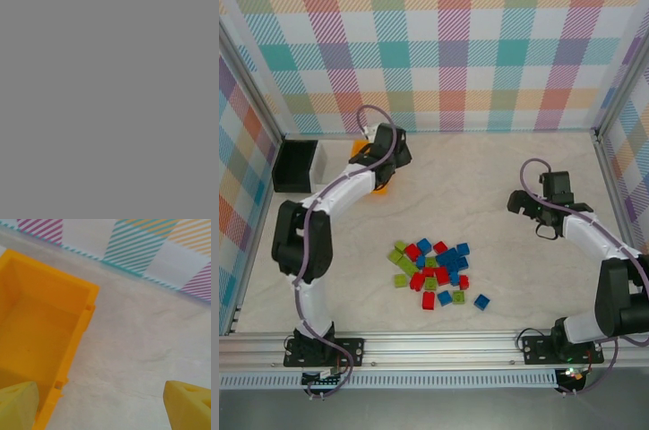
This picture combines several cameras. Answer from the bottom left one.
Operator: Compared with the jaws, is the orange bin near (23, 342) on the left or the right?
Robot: Left
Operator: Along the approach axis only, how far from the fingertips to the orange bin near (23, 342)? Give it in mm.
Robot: Approximately 136 millimetres
